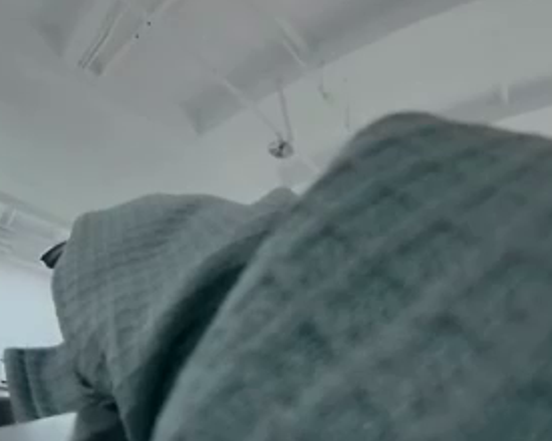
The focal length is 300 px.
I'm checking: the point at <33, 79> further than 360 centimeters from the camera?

No

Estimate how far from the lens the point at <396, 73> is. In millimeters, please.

About 2584 millimeters

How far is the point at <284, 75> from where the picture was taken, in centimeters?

About 247.5 centimeters

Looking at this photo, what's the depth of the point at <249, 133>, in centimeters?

About 311.4 centimeters

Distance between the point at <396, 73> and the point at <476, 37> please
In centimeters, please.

About 77.4 centimeters

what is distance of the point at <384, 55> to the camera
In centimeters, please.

About 241.1 centimeters

